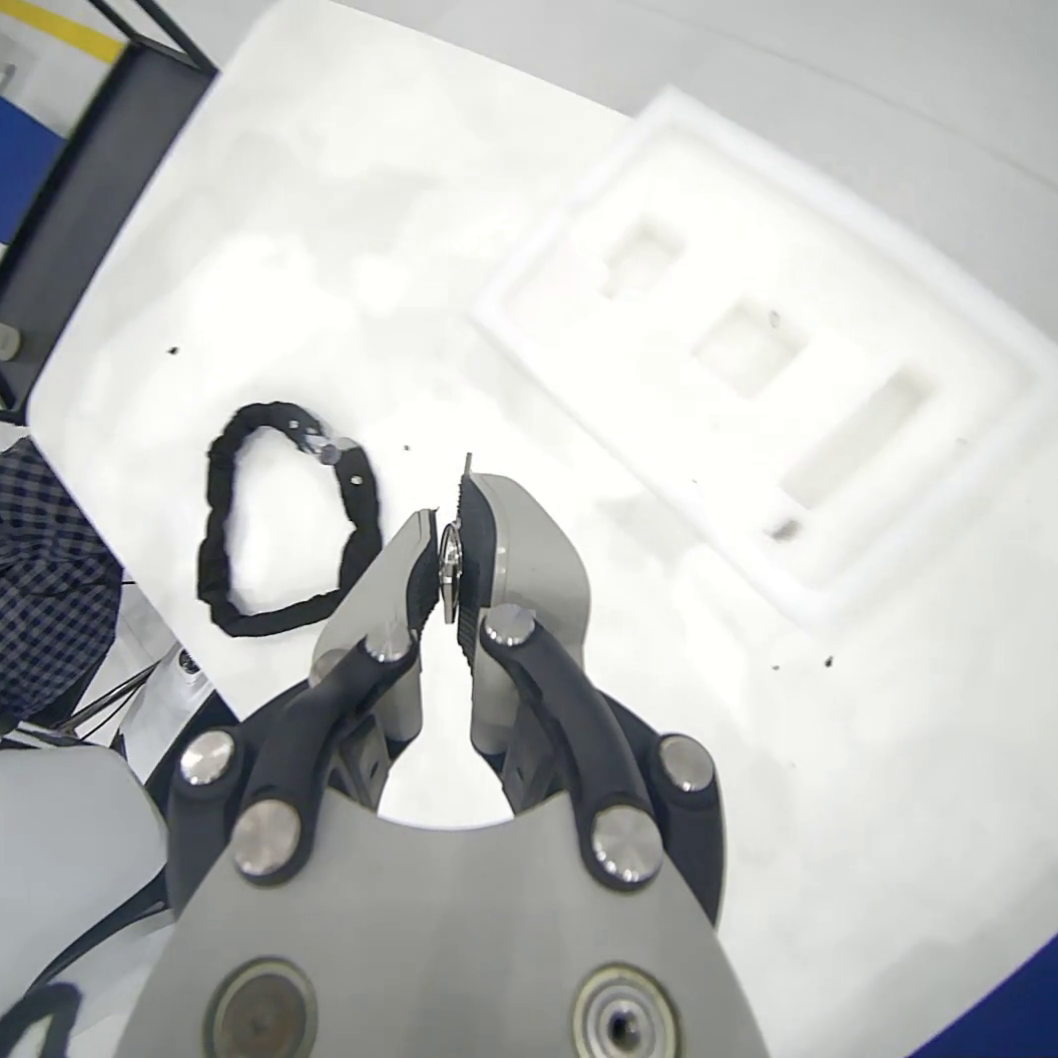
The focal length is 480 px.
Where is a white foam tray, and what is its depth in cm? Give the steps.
Location: (794, 369)
Edges: (589, 173), (950, 507)
Size in the image = √((950 - 589)² + (507 - 173)²) = 492 px
True size ≈ 31.1 cm
Depth = focal length × true size / size in the image = 480 × 31.1 / 492 = 30.3 cm
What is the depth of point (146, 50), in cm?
93.3
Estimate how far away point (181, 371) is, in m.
0.496
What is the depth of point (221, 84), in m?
0.520
